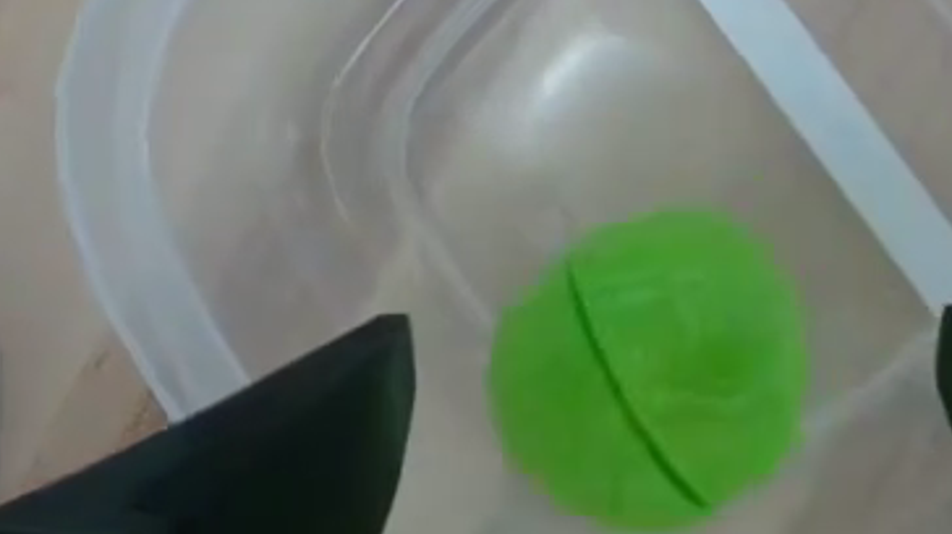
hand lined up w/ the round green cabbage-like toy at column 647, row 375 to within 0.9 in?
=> Yep.
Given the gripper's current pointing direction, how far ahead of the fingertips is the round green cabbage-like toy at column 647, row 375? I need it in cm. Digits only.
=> 1
